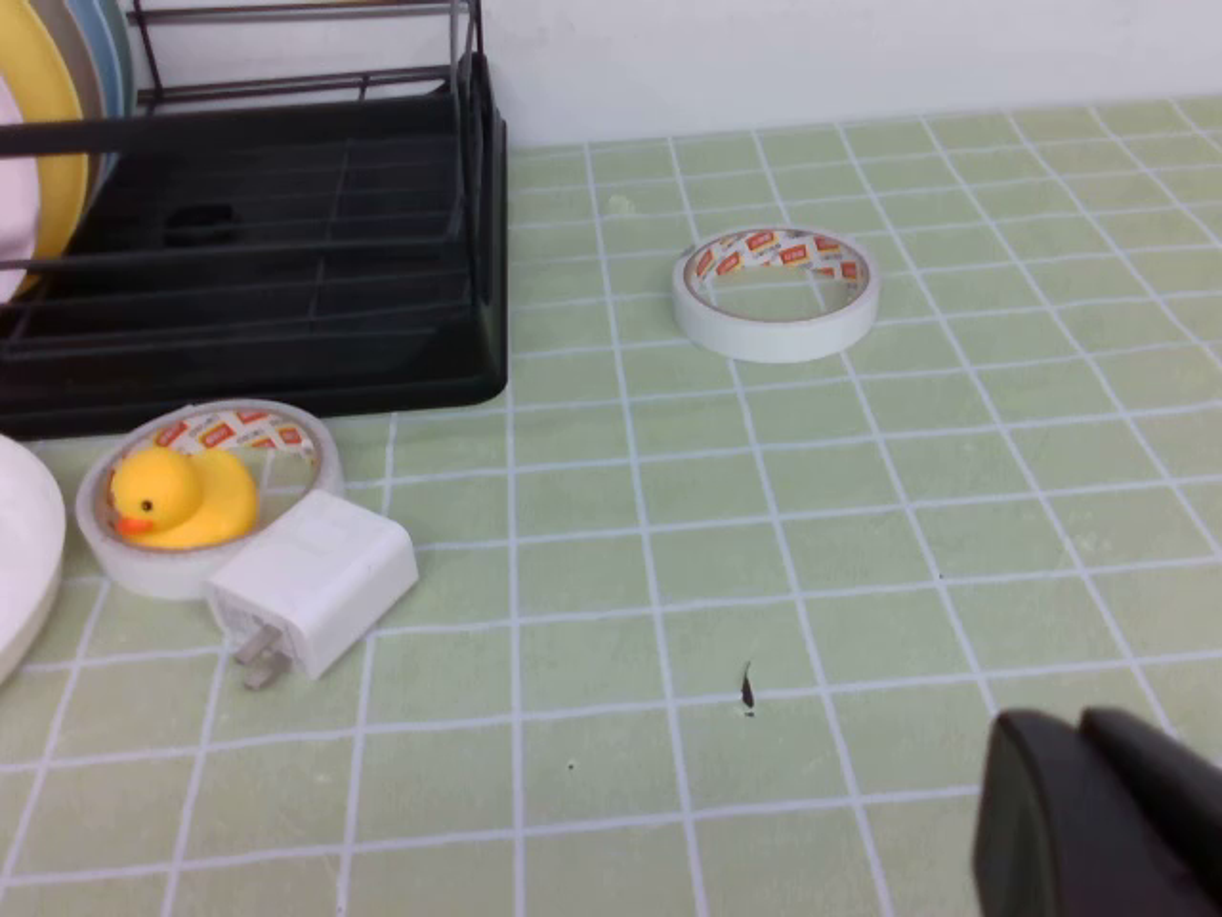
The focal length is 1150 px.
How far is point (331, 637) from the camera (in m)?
0.37
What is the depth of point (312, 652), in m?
0.37
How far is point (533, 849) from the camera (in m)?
0.33
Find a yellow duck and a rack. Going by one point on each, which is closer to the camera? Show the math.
Yellow duck: pixel (180, 501), depth ≈ 40.1 cm
Rack: pixel (298, 253), depth ≈ 50.6 cm
Comparison: 40.1 < 50.6
Answer: yellow duck
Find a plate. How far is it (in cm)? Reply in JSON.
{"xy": [31, 505], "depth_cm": 41.9}
